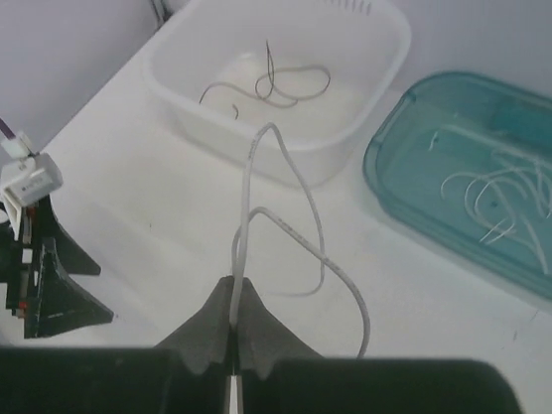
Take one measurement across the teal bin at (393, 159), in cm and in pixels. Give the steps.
Real span ≈ 24.8 cm
Edges: (446, 248), (526, 91)
Span in the image = √((526 - 446)² + (248 - 91)²) = 176 px
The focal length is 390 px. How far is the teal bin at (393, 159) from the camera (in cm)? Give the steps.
Distance = focal length · real span / span in the image = 390 · 24.8 / 176 = 55.0 cm
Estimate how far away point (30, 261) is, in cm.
35.1
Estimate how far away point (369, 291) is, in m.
0.537
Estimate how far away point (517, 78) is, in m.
0.526
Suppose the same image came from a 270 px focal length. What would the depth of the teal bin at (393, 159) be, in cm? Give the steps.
Distance = focal length · real span / span in the image = 270 · 24.8 / 176 = 38.0 cm
